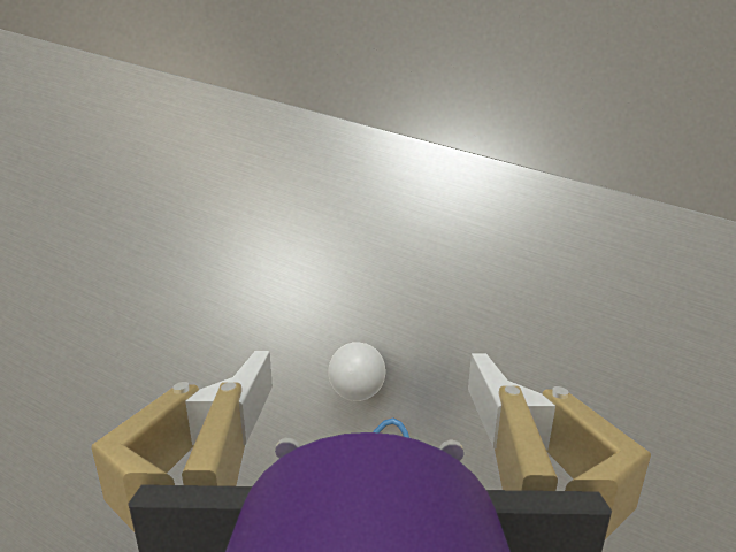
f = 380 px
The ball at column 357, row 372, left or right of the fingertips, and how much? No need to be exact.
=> left 1 cm
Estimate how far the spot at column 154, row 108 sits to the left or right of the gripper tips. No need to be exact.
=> left 21 cm
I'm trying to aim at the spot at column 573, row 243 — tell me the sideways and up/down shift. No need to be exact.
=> right 15 cm / up 2 cm
